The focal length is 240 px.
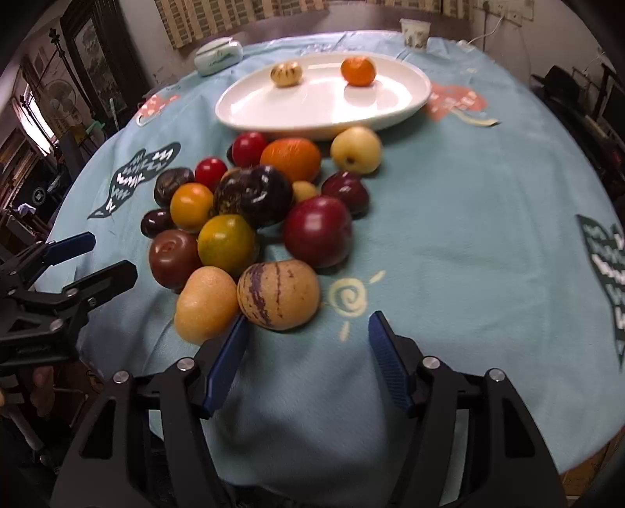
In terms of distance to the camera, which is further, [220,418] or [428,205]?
[428,205]

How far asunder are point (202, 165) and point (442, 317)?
0.696 feet

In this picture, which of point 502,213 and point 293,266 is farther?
point 502,213

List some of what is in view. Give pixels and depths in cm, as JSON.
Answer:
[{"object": "yellow fruit", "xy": [205, 305], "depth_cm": 10.3}, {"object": "white oval plate", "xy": [313, 106], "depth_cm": 23.9}, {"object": "striped pepino melon", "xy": [279, 295], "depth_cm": 10.2}]

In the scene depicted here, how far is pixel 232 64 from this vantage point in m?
0.456

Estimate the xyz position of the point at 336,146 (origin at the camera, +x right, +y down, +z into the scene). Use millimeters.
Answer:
(20, -81, 165)

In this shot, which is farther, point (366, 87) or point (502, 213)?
point (366, 87)

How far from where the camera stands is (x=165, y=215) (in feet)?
0.569

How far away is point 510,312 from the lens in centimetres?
10.2

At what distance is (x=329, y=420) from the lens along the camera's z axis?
0.313ft

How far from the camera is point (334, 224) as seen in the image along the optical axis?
121mm

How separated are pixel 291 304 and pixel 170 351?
0.306ft

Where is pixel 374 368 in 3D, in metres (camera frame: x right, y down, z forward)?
(0.032, 0.056, 0.106)

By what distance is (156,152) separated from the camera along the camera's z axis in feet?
0.901

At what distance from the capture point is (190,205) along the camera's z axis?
0.154 m

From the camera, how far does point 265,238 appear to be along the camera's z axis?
0.158 meters

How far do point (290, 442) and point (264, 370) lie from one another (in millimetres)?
42

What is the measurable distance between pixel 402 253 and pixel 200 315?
0.118m
